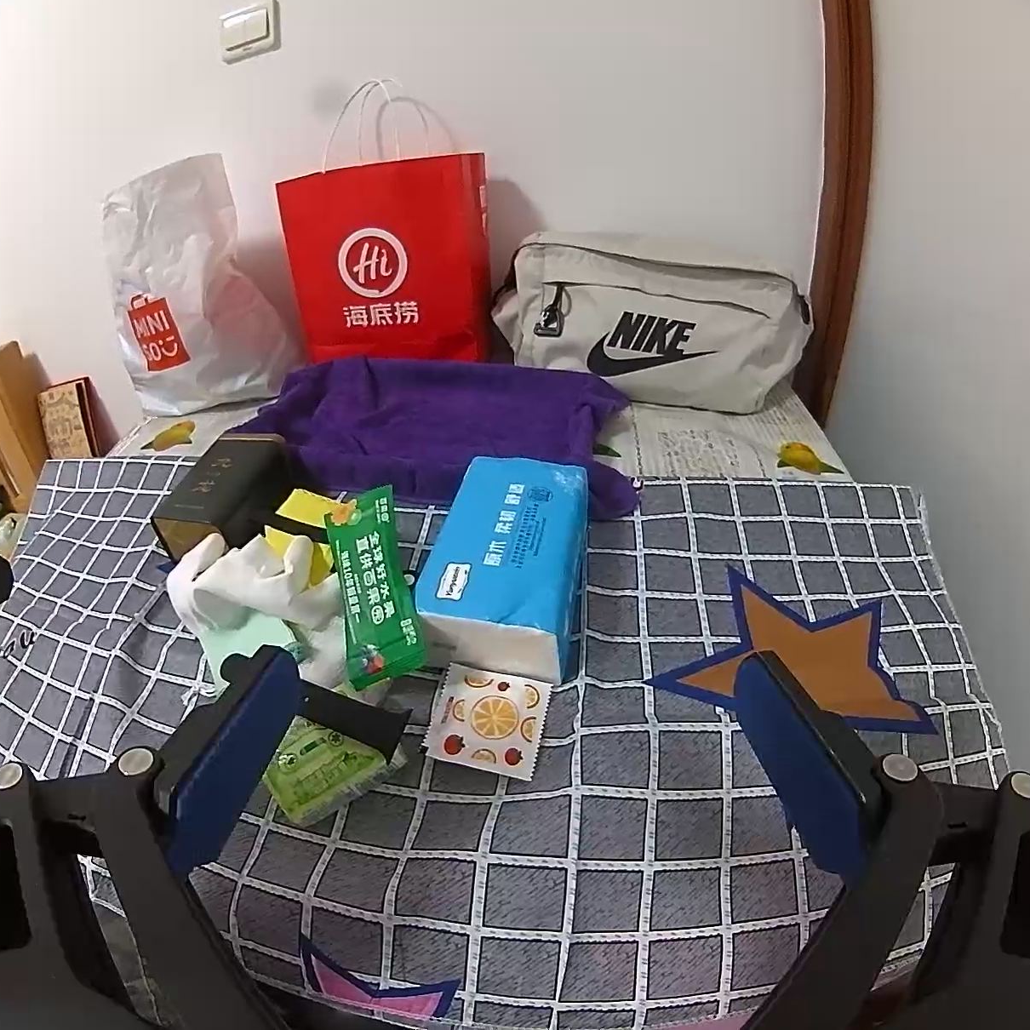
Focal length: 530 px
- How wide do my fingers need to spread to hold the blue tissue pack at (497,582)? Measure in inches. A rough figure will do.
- Something like 4in.
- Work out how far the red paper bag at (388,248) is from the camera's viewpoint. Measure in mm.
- That's 528mm.
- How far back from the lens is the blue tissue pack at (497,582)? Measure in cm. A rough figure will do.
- Around 29cm.
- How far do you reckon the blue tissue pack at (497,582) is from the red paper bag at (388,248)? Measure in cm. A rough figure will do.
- roughly 43cm
